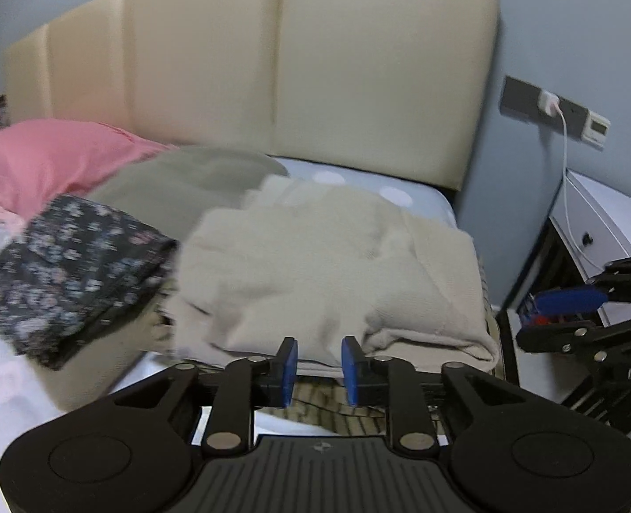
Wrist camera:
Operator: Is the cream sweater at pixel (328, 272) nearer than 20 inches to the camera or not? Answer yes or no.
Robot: Yes
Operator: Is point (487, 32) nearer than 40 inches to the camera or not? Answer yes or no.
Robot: Yes
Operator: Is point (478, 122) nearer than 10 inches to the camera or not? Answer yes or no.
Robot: No
